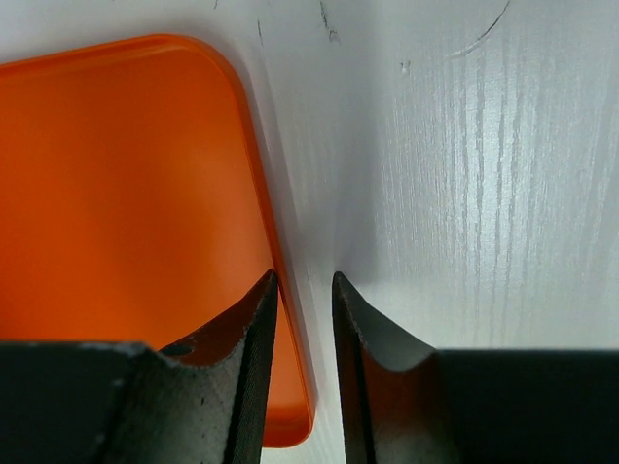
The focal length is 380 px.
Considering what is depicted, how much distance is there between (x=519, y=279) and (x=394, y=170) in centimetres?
6.3

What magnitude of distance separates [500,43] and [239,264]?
0.117m

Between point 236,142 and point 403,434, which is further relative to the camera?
point 236,142

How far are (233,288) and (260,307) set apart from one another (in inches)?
2.47

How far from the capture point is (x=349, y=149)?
129mm

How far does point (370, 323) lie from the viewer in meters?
0.091

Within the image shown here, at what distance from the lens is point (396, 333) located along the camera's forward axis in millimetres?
86

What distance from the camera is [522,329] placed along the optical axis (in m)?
0.149

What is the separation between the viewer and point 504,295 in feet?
0.471

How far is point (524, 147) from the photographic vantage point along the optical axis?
11.9 cm

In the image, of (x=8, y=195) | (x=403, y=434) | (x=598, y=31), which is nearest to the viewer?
(x=403, y=434)

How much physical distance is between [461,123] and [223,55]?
0.258 ft

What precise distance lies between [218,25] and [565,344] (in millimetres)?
172

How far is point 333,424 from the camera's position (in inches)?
7.65

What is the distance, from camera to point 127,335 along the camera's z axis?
18.7cm

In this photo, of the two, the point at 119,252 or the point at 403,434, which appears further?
the point at 119,252

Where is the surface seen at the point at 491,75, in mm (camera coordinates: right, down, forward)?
(54, -46, 111)

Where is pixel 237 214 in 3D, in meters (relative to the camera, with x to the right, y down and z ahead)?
(-0.027, -0.007, 0.146)

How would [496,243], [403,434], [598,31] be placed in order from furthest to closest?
1. [496,243]
2. [598,31]
3. [403,434]

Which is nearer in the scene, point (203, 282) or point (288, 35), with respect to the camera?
point (288, 35)

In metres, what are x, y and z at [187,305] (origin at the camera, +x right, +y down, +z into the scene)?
(-0.055, 0.033, 0.171)

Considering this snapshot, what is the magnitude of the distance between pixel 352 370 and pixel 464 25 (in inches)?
3.87

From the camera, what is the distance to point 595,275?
13.4 cm
